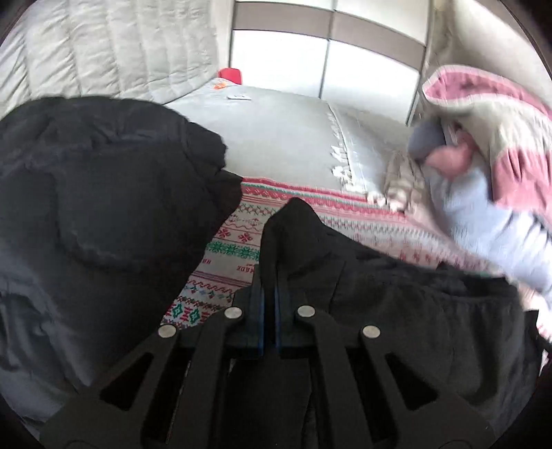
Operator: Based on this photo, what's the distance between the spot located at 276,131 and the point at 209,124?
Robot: 17.0 centimetres
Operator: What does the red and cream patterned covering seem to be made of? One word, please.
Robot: Fabric
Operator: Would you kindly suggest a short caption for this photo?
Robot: Dark garments on a patterned cloth
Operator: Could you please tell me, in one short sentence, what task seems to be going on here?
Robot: Dark clothing seems to be being handled or sorted on top of a patterned cloth.
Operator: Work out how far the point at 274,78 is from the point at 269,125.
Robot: 116.5 centimetres
